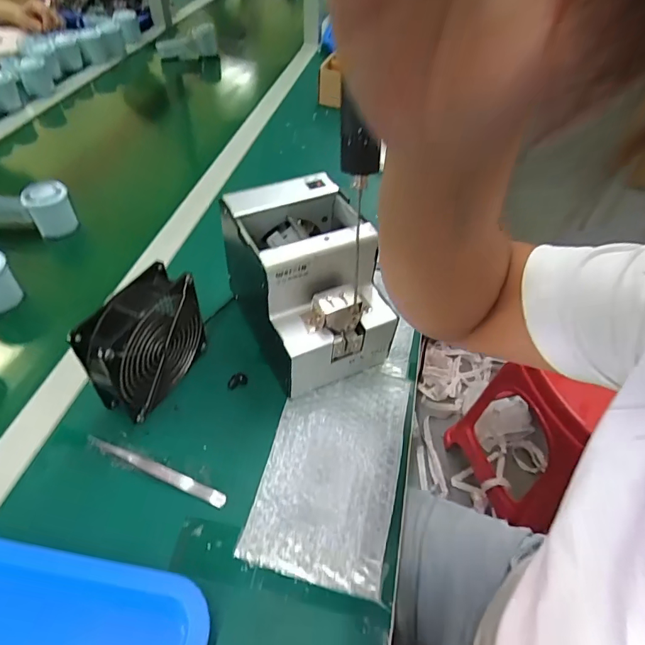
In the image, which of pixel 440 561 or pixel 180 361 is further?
pixel 440 561

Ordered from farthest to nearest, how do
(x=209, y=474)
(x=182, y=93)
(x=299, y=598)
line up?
(x=182, y=93), (x=209, y=474), (x=299, y=598)

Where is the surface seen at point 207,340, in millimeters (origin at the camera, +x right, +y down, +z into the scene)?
(-131, 20, 514)

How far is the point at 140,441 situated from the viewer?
439 mm

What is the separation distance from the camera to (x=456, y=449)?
1213 mm

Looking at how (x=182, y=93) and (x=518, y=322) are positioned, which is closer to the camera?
(x=518, y=322)

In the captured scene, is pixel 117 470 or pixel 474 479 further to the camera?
pixel 474 479

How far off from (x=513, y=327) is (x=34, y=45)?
1.240 meters

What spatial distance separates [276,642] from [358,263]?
0.330 m

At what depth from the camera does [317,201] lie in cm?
49.1

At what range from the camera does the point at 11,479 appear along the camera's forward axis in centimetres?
41.9

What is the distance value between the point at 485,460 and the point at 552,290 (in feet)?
3.376

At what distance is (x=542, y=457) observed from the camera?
1.205 m

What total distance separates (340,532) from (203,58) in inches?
47.29

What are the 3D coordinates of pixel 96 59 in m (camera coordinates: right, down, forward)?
(-0.548, -0.637, 1.095)

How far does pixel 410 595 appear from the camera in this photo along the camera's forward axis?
53.3 centimetres

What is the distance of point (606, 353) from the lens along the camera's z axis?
0.285 m

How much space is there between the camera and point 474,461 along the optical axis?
120.2 cm

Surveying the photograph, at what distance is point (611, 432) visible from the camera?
0.300m

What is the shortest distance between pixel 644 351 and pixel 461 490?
1.001 m

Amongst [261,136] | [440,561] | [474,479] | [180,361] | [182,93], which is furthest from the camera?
[182,93]

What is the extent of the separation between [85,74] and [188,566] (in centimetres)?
120.1

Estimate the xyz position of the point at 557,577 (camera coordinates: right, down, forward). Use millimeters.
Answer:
(178, 194, 344)
